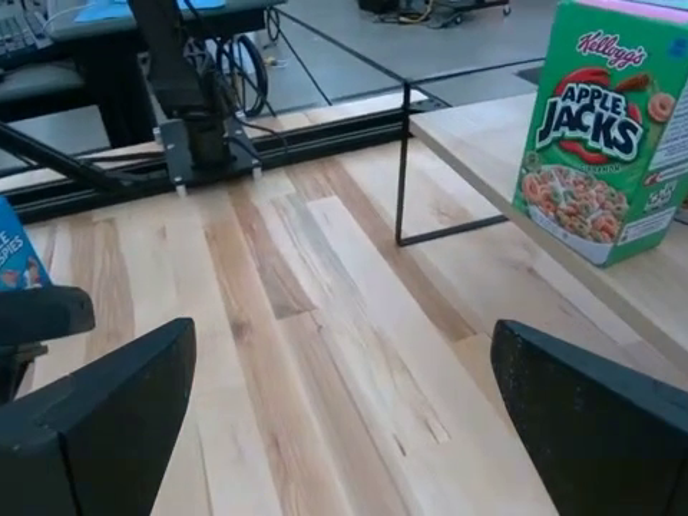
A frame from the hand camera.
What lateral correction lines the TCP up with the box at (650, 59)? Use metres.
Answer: right: 0.136 m
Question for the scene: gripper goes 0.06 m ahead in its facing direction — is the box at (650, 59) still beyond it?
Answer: yes
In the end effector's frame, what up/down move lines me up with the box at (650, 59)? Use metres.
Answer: up: 0.068 m
